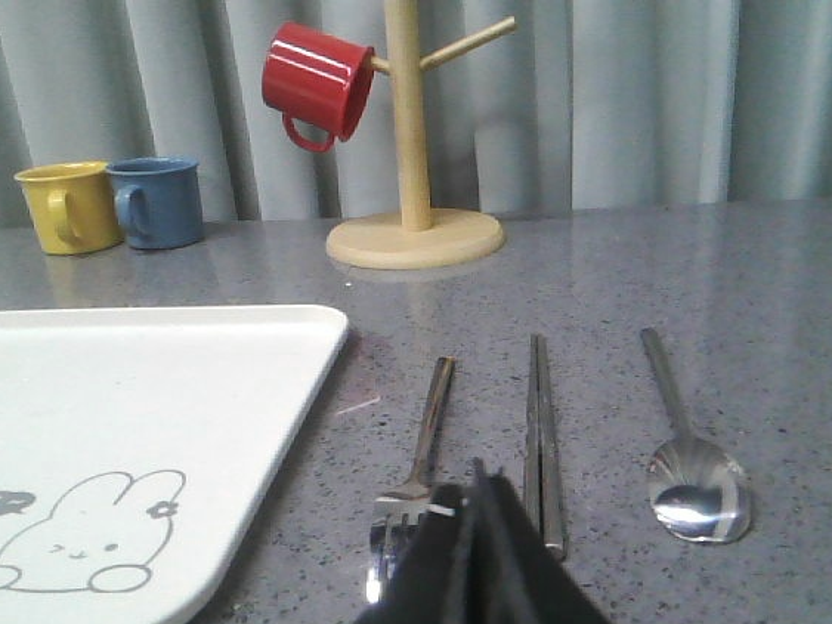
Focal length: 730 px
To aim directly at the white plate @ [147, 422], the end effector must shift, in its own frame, down.
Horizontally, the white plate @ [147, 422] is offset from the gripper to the left.
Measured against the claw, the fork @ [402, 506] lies left.
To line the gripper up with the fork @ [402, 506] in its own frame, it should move 2.6 cm left and 8.2 cm down.
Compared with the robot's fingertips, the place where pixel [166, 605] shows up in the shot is lower.
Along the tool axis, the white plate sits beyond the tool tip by 21.1 cm.
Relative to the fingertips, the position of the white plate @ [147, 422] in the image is higher.
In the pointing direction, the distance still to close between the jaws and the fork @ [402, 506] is 13.2 cm.
